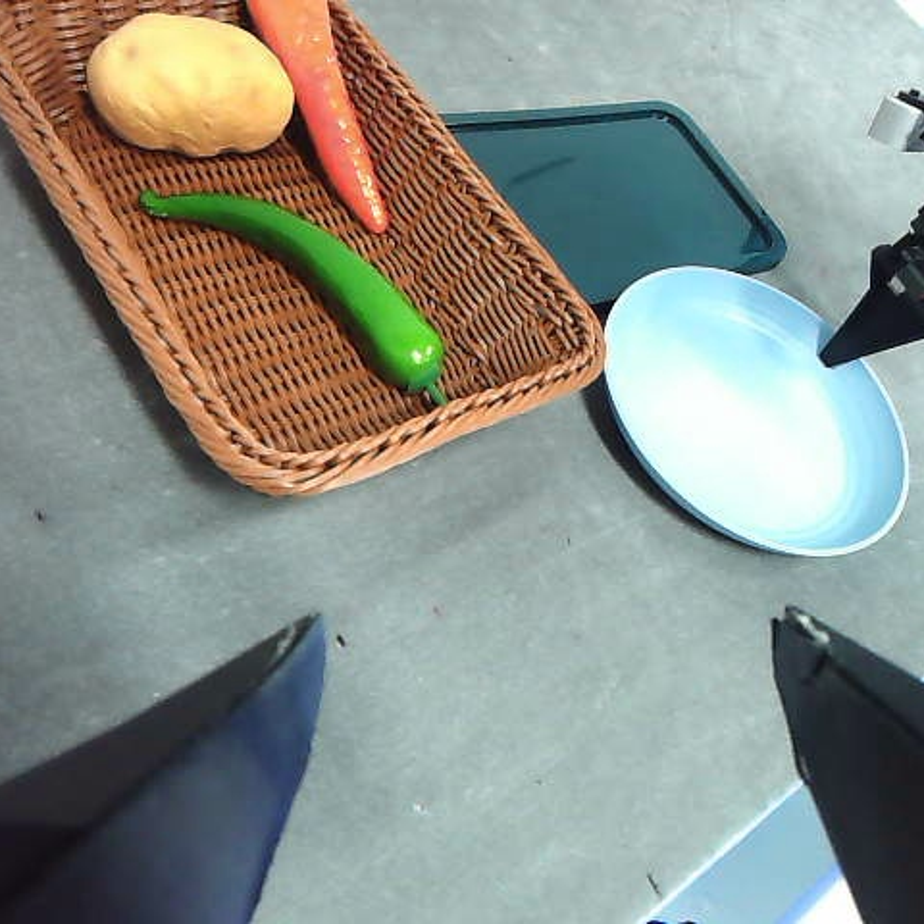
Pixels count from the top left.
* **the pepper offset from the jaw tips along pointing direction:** 30cm.
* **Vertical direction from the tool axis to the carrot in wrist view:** Up.
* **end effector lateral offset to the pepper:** Left by 11cm.
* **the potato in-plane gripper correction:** Left by 17cm, then up by 9cm.
